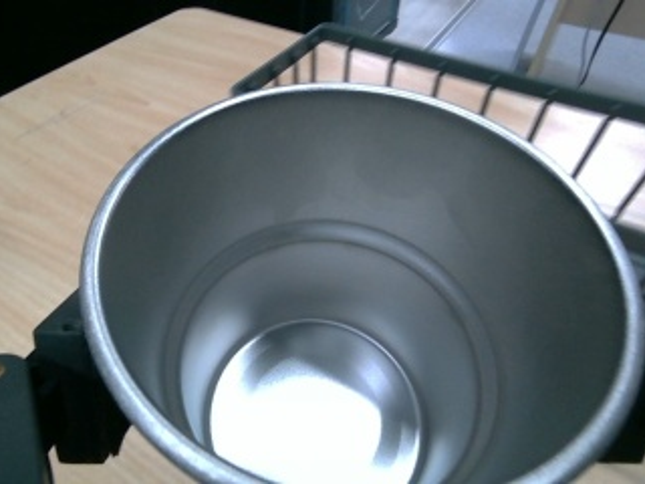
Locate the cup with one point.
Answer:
(361, 303)

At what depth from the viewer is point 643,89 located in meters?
1.731

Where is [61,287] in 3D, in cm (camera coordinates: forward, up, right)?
(24.7, -2.7, -15.3)

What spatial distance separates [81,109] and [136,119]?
5.6 centimetres

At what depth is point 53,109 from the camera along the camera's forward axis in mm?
372

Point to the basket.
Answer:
(512, 91)

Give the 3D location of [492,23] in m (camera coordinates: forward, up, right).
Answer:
(2.123, 1.039, 0.805)

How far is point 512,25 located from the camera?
2.113 meters

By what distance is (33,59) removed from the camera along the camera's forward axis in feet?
2.813

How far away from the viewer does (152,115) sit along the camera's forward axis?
1.211 feet

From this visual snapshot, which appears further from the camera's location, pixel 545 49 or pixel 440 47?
pixel 440 47

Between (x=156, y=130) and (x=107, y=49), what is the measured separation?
178 mm

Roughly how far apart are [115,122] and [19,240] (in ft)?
0.454

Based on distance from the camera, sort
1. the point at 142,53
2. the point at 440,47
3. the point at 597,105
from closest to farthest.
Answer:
1. the point at 597,105
2. the point at 142,53
3. the point at 440,47

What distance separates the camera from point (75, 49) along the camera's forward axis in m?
0.938

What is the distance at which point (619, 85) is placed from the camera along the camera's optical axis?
1751 mm

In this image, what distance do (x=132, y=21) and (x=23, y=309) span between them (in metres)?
1.058

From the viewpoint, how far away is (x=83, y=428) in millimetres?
70

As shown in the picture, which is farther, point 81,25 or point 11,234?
point 81,25
